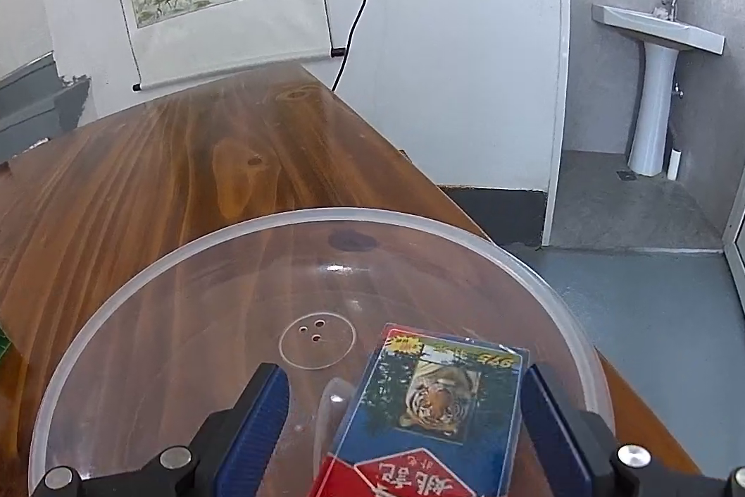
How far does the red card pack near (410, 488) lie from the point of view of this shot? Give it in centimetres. 11.9cm
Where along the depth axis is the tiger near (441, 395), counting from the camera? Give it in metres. 0.146m
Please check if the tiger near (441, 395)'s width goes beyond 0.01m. yes
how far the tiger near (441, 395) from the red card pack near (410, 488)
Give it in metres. 0.036m
